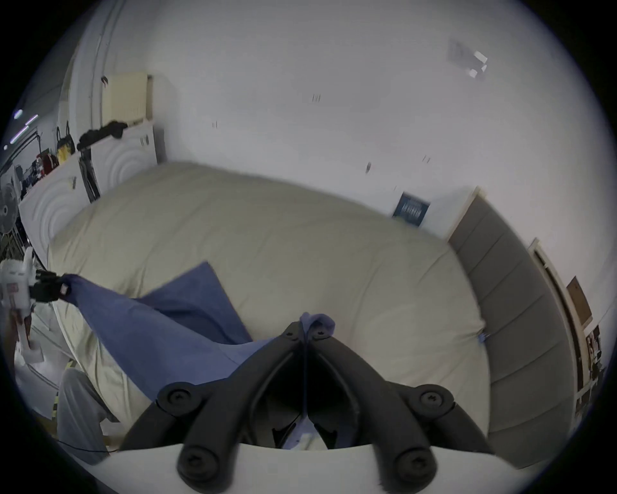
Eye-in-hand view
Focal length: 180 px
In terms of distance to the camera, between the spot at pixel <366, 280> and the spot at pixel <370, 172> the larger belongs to the spot at pixel <370, 172>.
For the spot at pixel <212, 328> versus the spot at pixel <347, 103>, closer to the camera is the spot at pixel <212, 328>.
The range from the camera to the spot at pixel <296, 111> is 77 centimetres.
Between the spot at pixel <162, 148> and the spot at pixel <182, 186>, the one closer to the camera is the spot at pixel <182, 186>.
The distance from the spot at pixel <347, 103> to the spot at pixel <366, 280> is 81 centimetres.
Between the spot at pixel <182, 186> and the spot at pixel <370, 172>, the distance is 99 centimetres.
